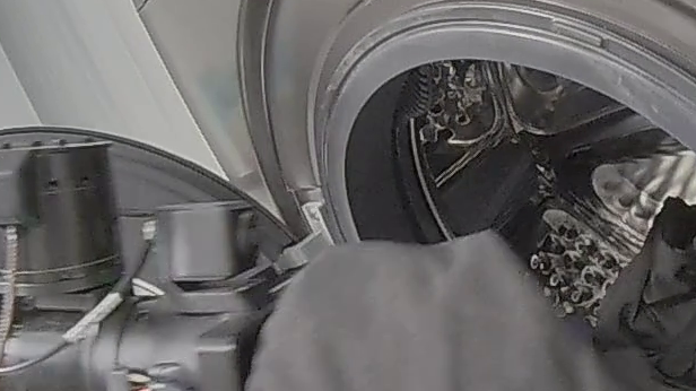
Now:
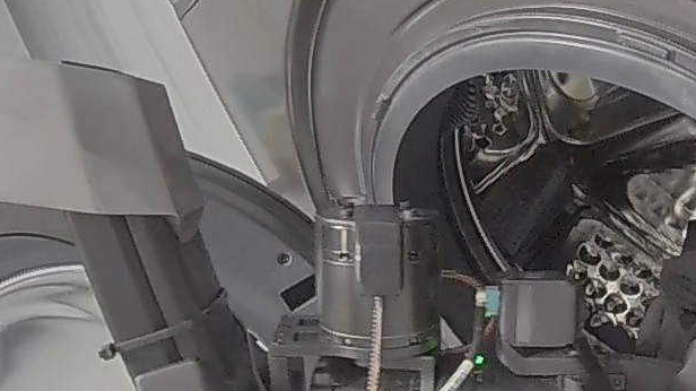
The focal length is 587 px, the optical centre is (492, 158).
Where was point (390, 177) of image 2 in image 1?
[342, 167]
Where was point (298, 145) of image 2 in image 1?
[254, 135]
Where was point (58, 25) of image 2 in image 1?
[29, 15]
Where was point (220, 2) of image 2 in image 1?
out of view
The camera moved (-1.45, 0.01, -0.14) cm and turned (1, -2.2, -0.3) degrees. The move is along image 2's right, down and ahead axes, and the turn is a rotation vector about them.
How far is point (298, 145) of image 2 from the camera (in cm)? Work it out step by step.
Match in image 1: (254, 135)
Lens distortion: too large to triangulate
Estimated depth ~ 39.6 cm
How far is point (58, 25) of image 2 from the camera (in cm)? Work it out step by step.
Match in image 1: (29, 15)
Lens distortion: too large to triangulate
Estimated depth ~ 240.4 cm
